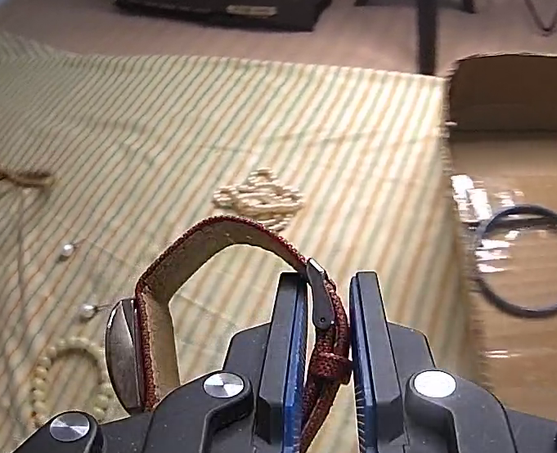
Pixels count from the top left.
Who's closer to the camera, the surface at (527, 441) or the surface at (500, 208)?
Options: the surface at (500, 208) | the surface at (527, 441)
the surface at (527, 441)
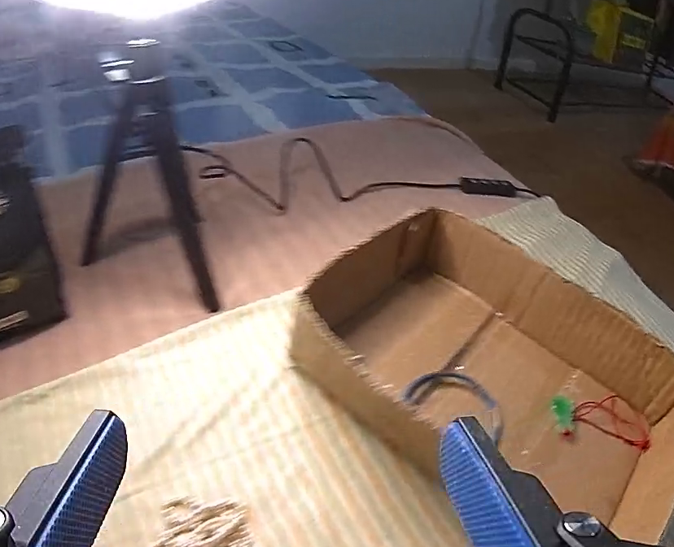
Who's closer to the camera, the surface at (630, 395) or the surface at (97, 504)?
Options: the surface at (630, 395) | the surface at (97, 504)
the surface at (97, 504)
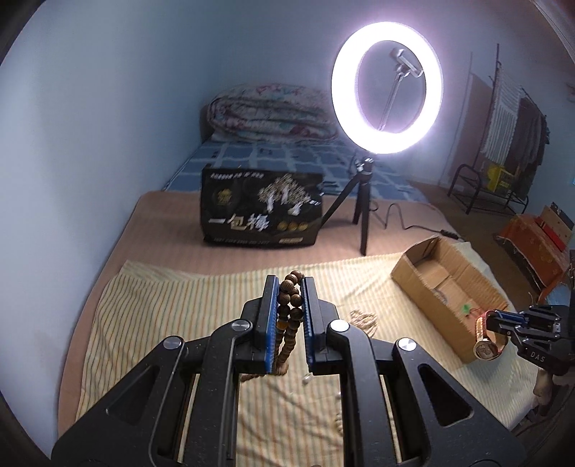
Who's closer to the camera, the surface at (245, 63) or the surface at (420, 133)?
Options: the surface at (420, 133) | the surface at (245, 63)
the surface at (420, 133)
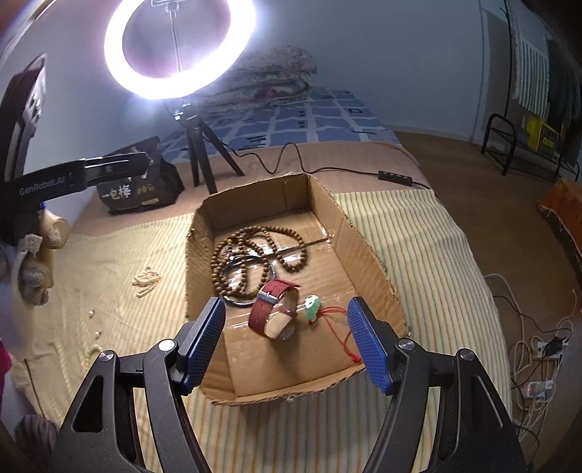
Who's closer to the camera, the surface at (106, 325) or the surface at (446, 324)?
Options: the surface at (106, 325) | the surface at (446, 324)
the surface at (446, 324)
